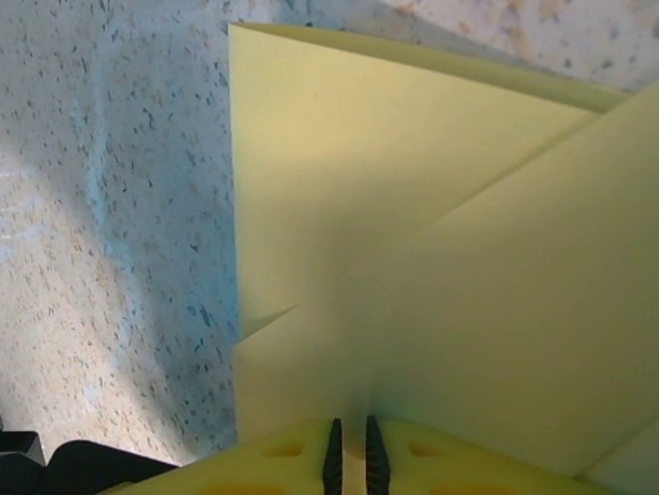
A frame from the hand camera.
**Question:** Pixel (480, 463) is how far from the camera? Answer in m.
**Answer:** That's 0.073 m.

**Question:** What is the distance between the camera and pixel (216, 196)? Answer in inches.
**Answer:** Around 4.5 in.

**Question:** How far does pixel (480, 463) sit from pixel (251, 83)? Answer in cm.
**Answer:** About 6.4 cm.

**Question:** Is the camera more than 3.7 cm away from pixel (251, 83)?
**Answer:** Yes.

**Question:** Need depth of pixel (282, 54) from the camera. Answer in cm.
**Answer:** It's about 8.3 cm away.

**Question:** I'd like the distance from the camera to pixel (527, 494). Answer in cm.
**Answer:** About 6.6 cm from the camera.

